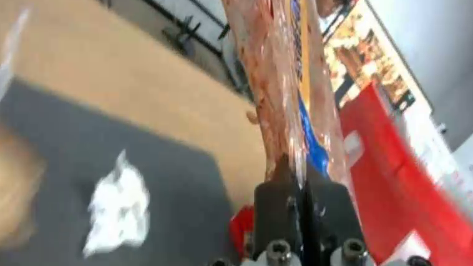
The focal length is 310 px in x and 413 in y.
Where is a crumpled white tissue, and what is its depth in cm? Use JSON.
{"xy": [116, 212], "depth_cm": 34.2}
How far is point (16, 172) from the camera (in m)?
0.265
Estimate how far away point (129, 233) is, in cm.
34.9
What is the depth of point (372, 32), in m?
1.540
